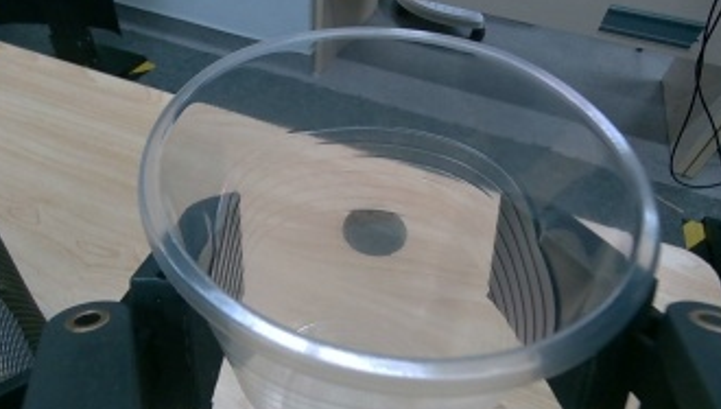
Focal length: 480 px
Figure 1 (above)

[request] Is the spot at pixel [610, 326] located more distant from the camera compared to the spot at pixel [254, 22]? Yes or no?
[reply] No
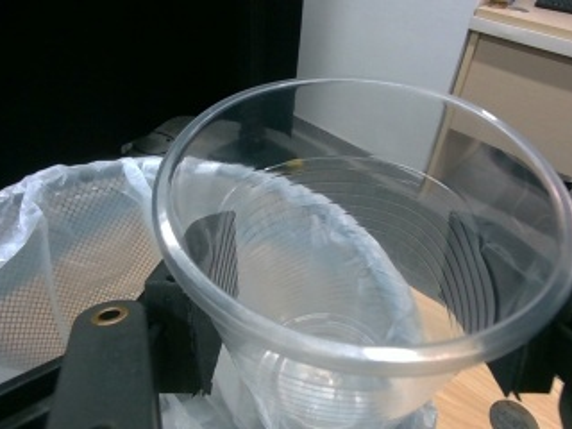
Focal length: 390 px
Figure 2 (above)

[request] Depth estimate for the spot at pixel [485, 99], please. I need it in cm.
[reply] 131.2 cm
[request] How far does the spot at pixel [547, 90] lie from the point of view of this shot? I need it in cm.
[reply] 115.9 cm
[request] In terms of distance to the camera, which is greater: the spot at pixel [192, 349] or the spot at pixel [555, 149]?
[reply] The spot at pixel [555, 149]
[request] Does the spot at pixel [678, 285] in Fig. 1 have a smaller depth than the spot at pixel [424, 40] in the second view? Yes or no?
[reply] Yes
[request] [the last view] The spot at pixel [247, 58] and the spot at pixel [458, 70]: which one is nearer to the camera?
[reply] The spot at pixel [458, 70]
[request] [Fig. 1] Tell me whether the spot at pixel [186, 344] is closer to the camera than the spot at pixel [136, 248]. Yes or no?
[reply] Yes
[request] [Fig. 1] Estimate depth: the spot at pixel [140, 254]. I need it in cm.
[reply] 33.0 cm
